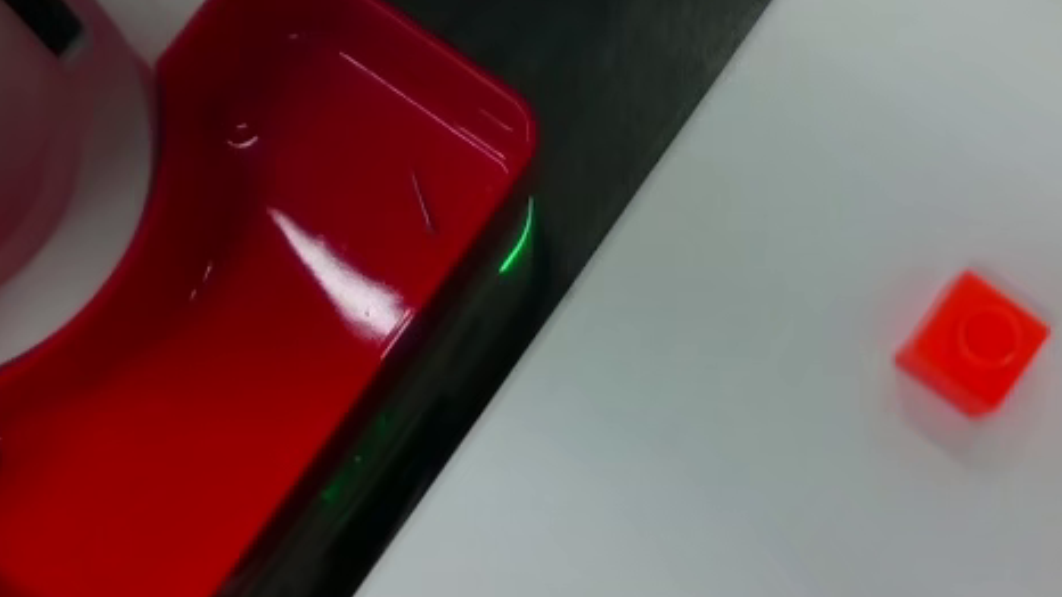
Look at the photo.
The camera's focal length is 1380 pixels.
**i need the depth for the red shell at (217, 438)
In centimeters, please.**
Around 71.8 cm.

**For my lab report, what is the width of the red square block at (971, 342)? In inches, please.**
Something like 0.6 in.

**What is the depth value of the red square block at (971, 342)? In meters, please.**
About 0.201 m.

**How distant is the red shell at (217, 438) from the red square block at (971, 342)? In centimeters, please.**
I get 58.1 cm.

